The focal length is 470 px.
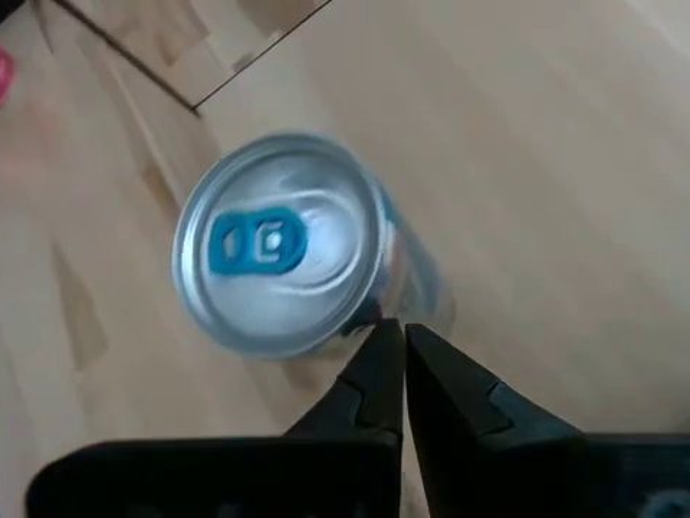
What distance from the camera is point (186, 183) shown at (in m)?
0.346

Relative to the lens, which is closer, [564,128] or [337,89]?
[564,128]

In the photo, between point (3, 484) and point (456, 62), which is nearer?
point (456, 62)

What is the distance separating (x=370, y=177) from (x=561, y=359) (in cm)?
14.7

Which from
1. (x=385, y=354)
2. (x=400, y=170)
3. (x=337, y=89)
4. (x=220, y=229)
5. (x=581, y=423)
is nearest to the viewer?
(x=385, y=354)

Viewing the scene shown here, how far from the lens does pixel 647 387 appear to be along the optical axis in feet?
0.616

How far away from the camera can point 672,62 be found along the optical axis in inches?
9.91

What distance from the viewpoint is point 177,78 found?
1.218ft

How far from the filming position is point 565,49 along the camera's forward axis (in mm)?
229

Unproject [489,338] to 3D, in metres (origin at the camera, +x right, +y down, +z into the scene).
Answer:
(0.067, 0.037, 0.213)

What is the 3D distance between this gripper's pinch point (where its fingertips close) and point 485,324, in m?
0.119

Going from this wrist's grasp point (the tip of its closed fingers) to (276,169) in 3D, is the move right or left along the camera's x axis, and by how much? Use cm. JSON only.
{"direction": "left", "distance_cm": 3.2}

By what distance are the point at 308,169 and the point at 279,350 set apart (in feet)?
0.138

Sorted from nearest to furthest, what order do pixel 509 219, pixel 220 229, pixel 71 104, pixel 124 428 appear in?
pixel 220 229 < pixel 509 219 < pixel 124 428 < pixel 71 104

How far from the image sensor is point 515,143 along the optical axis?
8.99 inches

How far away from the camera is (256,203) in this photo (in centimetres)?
11.2

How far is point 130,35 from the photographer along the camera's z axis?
1.309 feet

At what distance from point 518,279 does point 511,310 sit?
0.015 meters

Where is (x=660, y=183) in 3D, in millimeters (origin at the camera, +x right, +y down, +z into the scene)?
(143, -34, 202)

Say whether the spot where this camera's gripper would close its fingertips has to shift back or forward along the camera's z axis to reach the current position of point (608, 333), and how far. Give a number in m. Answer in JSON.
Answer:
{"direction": "forward", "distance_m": 0.088}

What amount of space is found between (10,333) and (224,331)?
1.155 feet

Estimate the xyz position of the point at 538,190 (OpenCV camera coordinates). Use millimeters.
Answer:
(94, -33, 220)

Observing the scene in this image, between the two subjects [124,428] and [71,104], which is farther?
[71,104]

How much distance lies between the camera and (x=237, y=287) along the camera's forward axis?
0.109 metres

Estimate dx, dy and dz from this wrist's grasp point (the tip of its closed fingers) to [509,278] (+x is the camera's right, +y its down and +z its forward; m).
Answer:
(0.062, -0.009, 0.107)

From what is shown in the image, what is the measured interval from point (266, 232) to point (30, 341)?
1.125 feet

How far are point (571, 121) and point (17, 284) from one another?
41.1 cm
